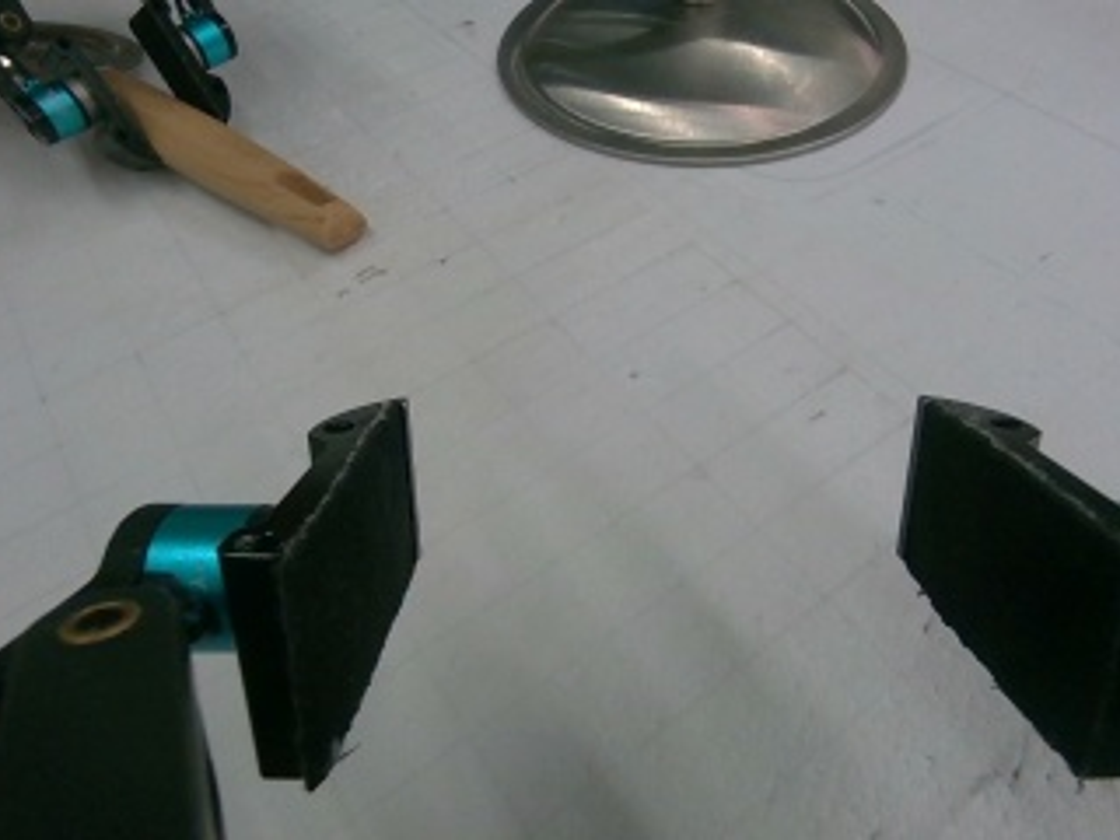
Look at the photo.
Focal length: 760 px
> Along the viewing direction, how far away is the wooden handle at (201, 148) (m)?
0.231 m
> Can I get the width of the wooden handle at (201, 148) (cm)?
1.9 cm
